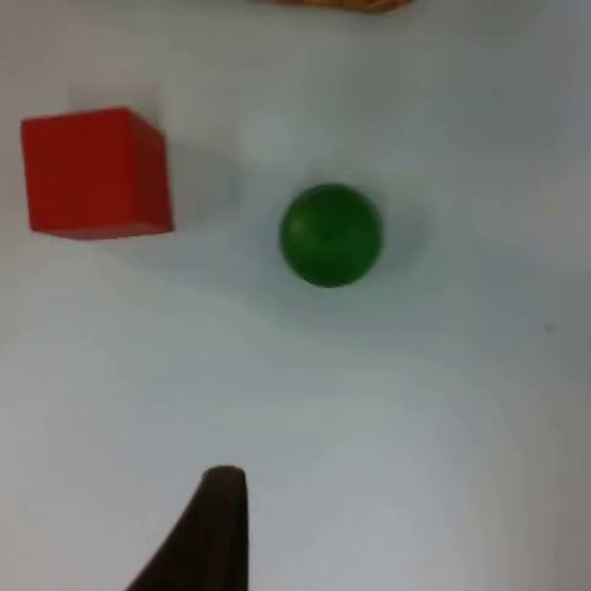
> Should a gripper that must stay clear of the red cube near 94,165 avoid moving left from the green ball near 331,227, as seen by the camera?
yes
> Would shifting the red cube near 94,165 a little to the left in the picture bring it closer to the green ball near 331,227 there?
no
